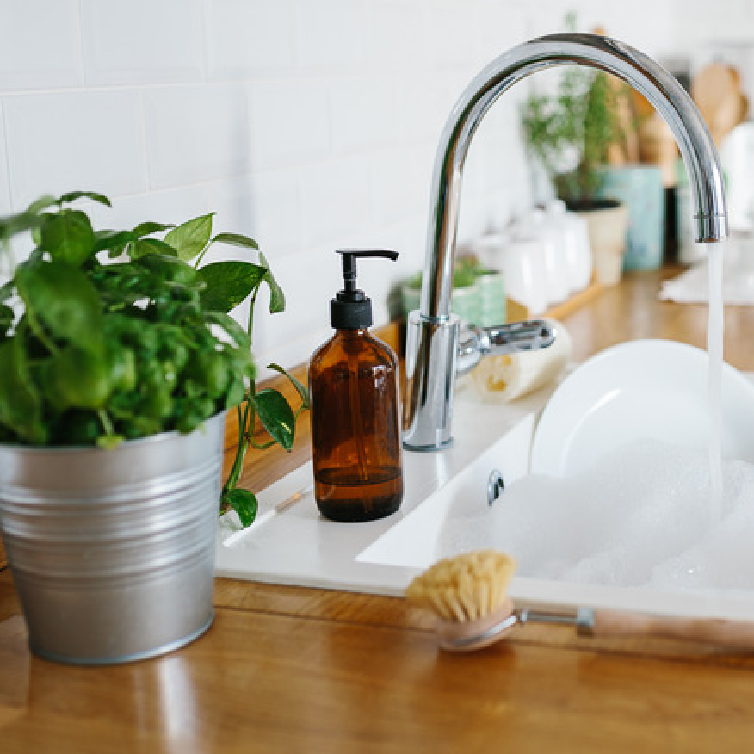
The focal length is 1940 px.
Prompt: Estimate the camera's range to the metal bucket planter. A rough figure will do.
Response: Around 1.1 meters

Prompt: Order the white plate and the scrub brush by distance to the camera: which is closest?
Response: The scrub brush

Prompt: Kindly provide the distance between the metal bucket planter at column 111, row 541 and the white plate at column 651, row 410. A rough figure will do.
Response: Around 0.6 meters

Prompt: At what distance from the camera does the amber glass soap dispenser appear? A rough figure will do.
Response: Around 1.3 meters

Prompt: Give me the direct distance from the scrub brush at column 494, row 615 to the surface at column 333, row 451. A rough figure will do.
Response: Around 0.2 meters

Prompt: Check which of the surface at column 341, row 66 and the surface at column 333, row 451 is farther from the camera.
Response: The surface at column 341, row 66

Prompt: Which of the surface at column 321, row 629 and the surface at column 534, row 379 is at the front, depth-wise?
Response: The surface at column 321, row 629

